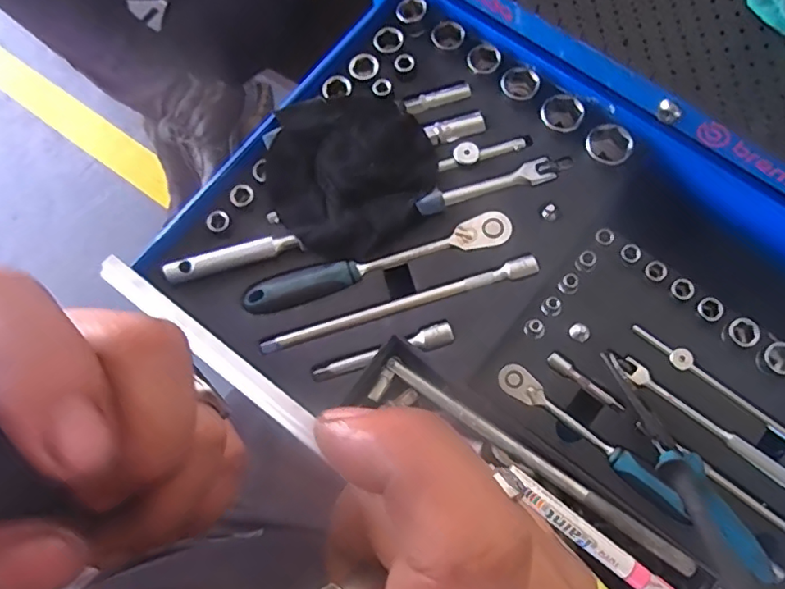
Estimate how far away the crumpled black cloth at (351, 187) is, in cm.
49.0
